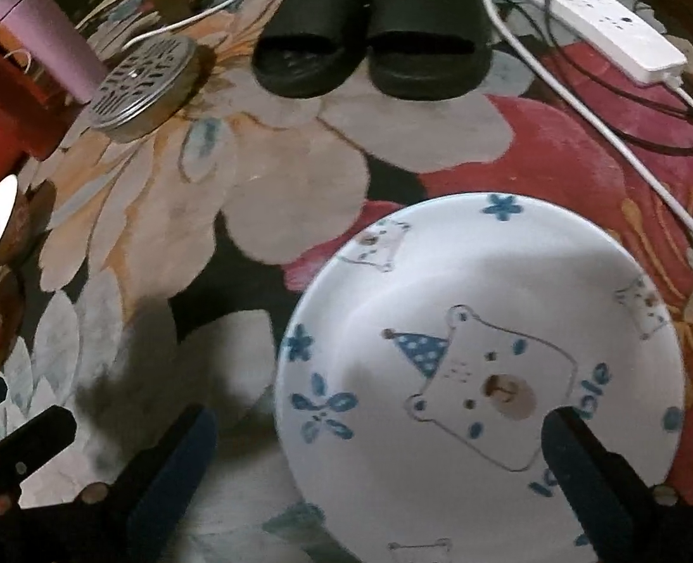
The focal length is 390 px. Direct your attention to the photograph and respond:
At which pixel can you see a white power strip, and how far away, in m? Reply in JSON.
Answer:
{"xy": [602, 23], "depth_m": 0.245}

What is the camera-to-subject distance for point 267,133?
0.960ft

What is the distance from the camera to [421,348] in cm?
18.5

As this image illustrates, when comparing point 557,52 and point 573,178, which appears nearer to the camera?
point 573,178

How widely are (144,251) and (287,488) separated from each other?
0.679ft

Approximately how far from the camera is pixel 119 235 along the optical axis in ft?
0.96

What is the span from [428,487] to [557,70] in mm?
333

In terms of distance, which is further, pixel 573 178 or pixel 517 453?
pixel 573 178

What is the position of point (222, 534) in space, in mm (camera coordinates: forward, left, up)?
(197, 81, -156)

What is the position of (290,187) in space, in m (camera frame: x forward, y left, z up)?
(0.269, 0.040, 0.066)

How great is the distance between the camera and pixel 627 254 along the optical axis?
5.70 inches

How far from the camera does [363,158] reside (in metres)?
0.26

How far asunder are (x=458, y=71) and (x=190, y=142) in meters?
0.23

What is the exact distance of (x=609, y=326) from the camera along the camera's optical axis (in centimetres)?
16.0

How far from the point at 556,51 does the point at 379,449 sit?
0.35 meters

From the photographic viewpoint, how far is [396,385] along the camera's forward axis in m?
0.18

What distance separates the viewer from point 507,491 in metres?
0.15

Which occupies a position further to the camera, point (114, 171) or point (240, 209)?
point (114, 171)
